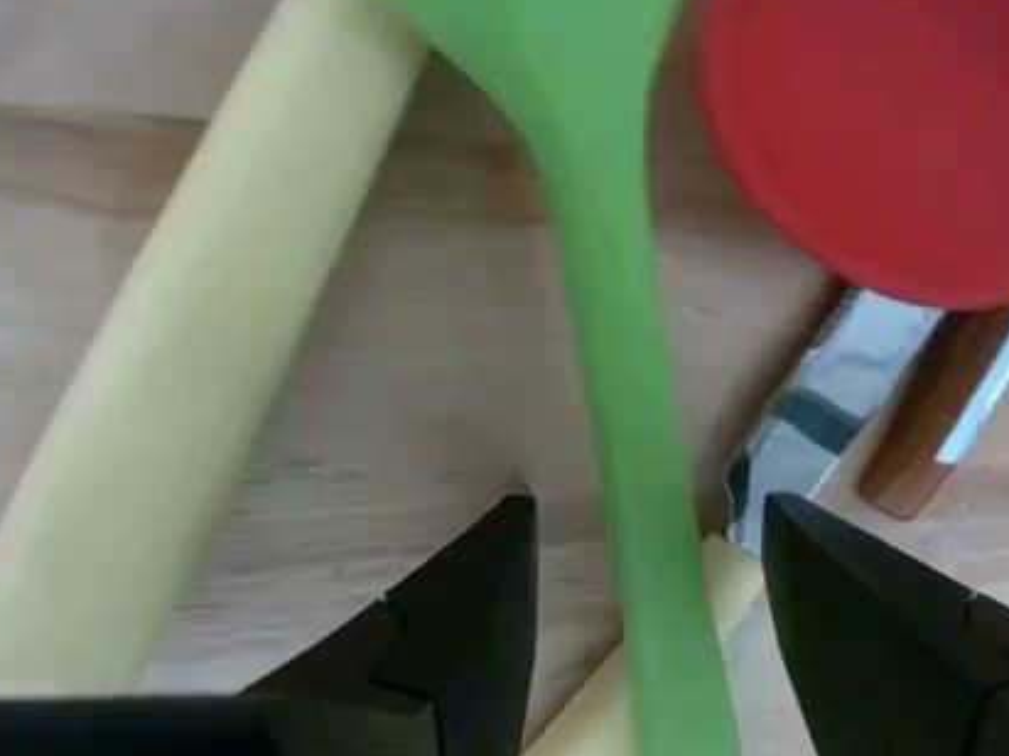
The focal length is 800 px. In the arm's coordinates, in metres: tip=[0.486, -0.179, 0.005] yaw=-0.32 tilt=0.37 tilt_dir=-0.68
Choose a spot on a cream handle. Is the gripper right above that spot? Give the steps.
Cream handle: pixel (136, 465)
Going straight down, the gripper lands at: (644, 521)
Offset right in the picture: about -0.058 m
Offset up in the picture: about 0.025 m
Picture right, in the arm's axes = (cos(yaw), sin(yaw)) = (cos(-0.32), sin(-0.32)) = (0.949, -0.315)
Picture up, in the arm's axes = (-sin(yaw), cos(yaw)) = (0.315, 0.949)
Move = offset right * picture right + offset up * picture up = -0.058 * (0.949, -0.315) + 0.025 * (0.315, 0.949) = (-0.047, 0.042) m
Target = tip + move = (0.486, -0.179) + (-0.047, 0.042) = (0.439, -0.137) m
Distance to move = sqrt((-0.047)^2 + 0.042^2) = 0.063 m
Lined up (within 0.02 m)? 0.063 >= 0.02, so no
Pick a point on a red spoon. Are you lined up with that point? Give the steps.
Red spoon: pixel (953, 146)
Going straight down, the gripper lands at: (644, 521)
Offset right in the picture: about 0.031 m
Offset up in the picture: about 0.050 m
Picture right, in the arm's axes = (cos(yaw), sin(yaw)) = (cos(-0.32), sin(-0.32)) = (0.949, -0.315)
Picture up, in the arm's axes = (-sin(yaw), cos(yaw)) = (0.315, 0.949)
Move = offset right * picture right + offset up * picture up = 0.031 * (0.949, -0.315) + 0.050 * (0.315, 0.949) = (0.045, 0.038) m
Target = tip + move = (0.486, -0.179) + (0.045, 0.038) = (0.531, -0.141) m
Distance to move = sqrt(0.045^2 + 0.038^2) = 0.059 m
Lined up (within 0.02 m)? 0.059 >= 0.02, so no
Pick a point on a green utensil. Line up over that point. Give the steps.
Green utensil: pixel (546, 8)
Going straight down, the gripper lands at: (644, 521)
Offset right in the picture: about -0.015 m
Offset up in the picture: about 0.065 m
Picture right, in the arm's axes = (cos(yaw), sin(yaw)) = (cos(-0.32), sin(-0.32)) = (0.949, -0.315)
Picture up, in the arm's axes = (-sin(yaw), cos(yaw)) = (0.315, 0.949)
Move = offset right * picture right + offset up * picture up = -0.015 * (0.949, -0.315) + 0.065 * (0.315, 0.949) = (0.006, 0.066) m
Target = tip + move = (0.486, -0.179) + (0.006, 0.066) = (0.492, -0.113) m
Distance to move = sqrt(0.006^2 + 0.066^2) = 0.066 m
Lined up before the move (within 0.02 m)? 0.066 >= 0.02, so no
